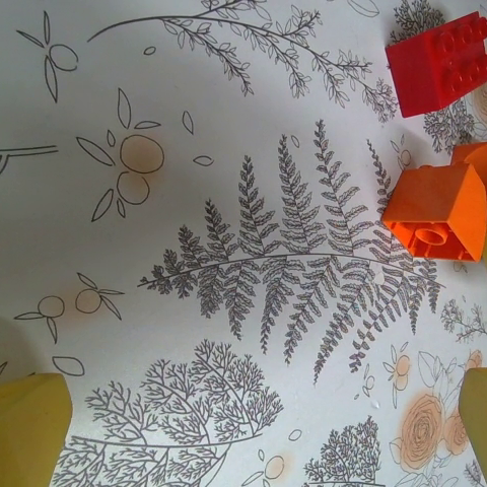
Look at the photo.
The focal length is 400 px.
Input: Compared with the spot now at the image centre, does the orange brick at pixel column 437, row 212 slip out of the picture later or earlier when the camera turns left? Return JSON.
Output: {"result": "earlier"}
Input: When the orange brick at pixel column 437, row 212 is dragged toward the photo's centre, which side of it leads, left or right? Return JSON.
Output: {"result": "left"}
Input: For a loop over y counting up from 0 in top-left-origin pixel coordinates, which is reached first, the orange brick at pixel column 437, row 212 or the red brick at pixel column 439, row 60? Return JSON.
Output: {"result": "the red brick"}
